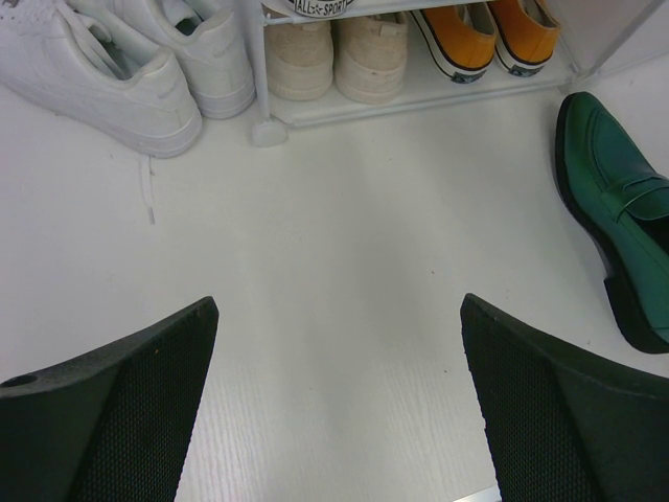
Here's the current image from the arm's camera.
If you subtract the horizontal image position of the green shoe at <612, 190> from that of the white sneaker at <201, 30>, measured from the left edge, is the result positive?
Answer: no
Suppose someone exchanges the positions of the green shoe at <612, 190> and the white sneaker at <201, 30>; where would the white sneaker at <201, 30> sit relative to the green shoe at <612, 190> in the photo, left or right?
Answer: right
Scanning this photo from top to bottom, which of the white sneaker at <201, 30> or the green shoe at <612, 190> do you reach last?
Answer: the green shoe
